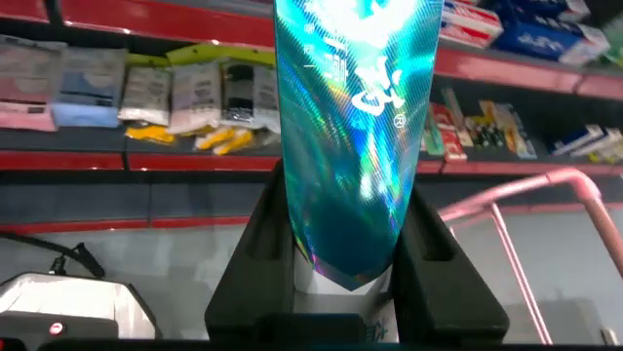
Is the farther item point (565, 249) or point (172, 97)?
point (565, 249)

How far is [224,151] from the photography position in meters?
0.773

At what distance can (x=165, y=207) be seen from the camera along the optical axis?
1085 mm

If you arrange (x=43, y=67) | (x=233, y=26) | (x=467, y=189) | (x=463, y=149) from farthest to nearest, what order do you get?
(x=467, y=189) > (x=463, y=149) > (x=43, y=67) > (x=233, y=26)

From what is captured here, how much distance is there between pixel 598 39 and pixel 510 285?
131.4 cm

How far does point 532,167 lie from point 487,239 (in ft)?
1.916

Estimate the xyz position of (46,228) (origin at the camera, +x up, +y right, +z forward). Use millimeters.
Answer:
(-167, -835, 990)

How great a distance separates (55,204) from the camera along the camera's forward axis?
99.2cm

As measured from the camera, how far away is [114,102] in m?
0.706

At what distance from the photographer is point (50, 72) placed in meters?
0.691

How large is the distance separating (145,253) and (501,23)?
1.193 m

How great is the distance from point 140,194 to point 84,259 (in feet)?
0.878

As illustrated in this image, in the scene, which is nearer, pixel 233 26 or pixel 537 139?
pixel 233 26

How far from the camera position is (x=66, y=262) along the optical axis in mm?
1011

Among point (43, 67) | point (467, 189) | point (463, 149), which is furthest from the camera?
point (467, 189)

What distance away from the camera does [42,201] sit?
983 mm

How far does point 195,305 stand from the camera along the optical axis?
1101 millimetres

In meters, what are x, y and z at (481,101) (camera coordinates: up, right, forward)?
(0.268, 0.615, 1.171)

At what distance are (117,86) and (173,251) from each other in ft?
2.072

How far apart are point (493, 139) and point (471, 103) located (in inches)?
5.94

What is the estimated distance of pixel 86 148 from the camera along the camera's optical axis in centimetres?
69.8

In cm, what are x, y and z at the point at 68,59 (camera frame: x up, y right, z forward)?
(26.2, -54.9, 71.4)

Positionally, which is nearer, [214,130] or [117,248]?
[214,130]
